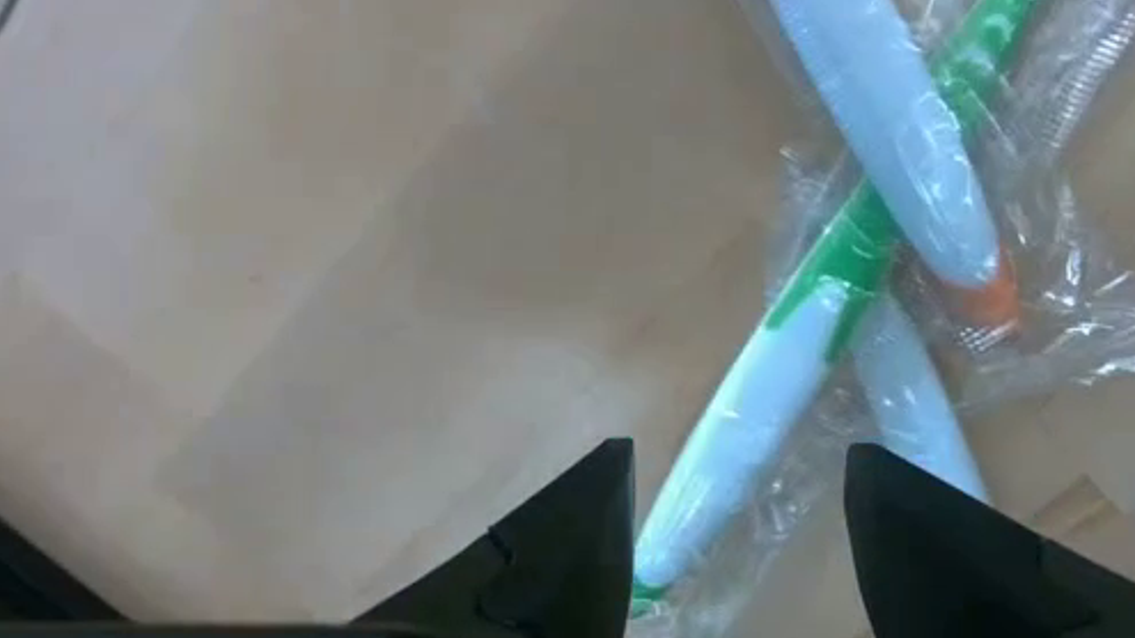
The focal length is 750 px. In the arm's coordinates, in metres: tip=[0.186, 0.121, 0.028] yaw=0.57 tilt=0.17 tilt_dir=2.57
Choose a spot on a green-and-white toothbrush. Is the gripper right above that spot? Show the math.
Green-and-white toothbrush: pixel (789, 352)
Going straight down, the gripper lands at: (742, 456)
Gap right in the picture ≈ 0.007 m
Gap up in the picture ≈ 0.018 m
Picture right, in the arm's axes = (cos(yaw), sin(yaw)) = (cos(0.57), sin(0.57)) = (0.842, 0.540)
Picture up, in the arm's axes = (-sin(yaw), cos(yaw)) = (-0.540, 0.842)
Move = gap right × picture right + gap up × picture up = 0.007 × (0.842, 0.540) + 0.018 × (-0.540, 0.842) = (-0.004, 0.019) m
Target = tip + move = (0.186, 0.121) + (-0.004, 0.019) = (0.182, 0.140) m
Distance to move = √((-0.004)² + 0.019²) = 0.019 m
Lined up (within 0.02 m)? 0.019 < 0.02, so yes
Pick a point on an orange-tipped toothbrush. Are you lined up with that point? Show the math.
Orange-tipped toothbrush: pixel (899, 136)
Going straight down, the gripper lands at: (742, 456)
Gap right in the picture ≈ 0.022 m
Gap up in the picture ≈ 0.050 m
Picture right, in the arm's axes = (cos(yaw), sin(yaw)) = (cos(0.57), sin(0.57)) = (0.842, 0.540)
Picture up, in the arm's axes = (-sin(yaw), cos(yaw)) = (-0.540, 0.842)
Move = gap right × picture right + gap up × picture up = 0.022 × (0.842, 0.540) + 0.050 × (-0.540, 0.842) = (-0.008, 0.054) m
Target = tip + move = (0.186, 0.121) + (-0.008, 0.054) = (0.178, 0.175) m
Distance to move = √((-0.008)² + 0.054²) = 0.055 m
Lined up (within 0.02 m)? 0.055 ≥ 0.02, so no
